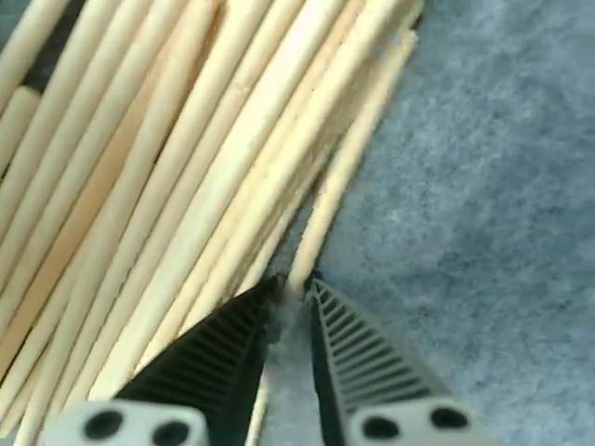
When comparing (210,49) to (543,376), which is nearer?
(210,49)

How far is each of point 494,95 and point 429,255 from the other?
44 mm

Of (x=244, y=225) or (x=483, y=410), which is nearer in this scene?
(x=244, y=225)

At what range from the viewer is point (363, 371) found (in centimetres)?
8.9

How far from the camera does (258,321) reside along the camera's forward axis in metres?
0.111

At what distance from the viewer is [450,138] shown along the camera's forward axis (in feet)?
0.329

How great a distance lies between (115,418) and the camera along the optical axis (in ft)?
0.245

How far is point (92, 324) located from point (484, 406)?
132mm

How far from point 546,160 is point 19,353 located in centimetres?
16.4

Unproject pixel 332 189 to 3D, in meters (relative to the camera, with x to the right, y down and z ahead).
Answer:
(0.009, -0.009, 0.107)

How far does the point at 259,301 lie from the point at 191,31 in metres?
0.070

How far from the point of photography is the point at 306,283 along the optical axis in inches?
4.71

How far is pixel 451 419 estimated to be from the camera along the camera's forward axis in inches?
2.96

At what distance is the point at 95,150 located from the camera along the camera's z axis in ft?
0.335

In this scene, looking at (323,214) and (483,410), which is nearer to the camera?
(323,214)

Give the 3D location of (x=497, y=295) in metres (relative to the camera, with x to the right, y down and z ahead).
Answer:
(0.058, 0.021, 0.122)

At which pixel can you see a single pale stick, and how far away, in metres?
(345,177), 0.105 metres

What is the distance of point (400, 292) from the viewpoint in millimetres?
122
